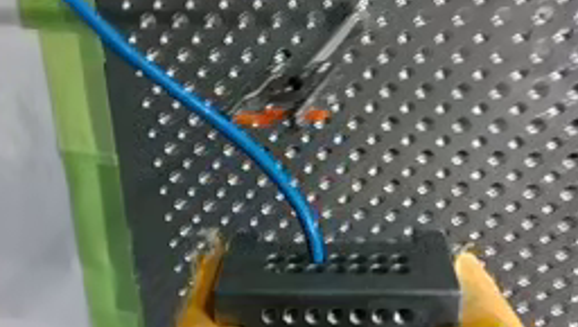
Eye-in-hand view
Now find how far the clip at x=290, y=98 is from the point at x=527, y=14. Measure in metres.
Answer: approx. 0.161 m
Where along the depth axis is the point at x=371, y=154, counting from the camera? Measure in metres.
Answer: approx. 0.400 m
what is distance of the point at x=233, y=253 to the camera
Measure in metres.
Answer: approx. 0.124 m
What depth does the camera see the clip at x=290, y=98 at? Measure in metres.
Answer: approx. 0.254 m
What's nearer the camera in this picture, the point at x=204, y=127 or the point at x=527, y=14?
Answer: the point at x=527, y=14
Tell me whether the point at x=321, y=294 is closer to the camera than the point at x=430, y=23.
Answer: yes
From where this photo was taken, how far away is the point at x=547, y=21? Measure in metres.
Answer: approx. 0.345 m
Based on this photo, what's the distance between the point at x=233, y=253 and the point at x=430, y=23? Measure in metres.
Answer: approx. 0.268 m
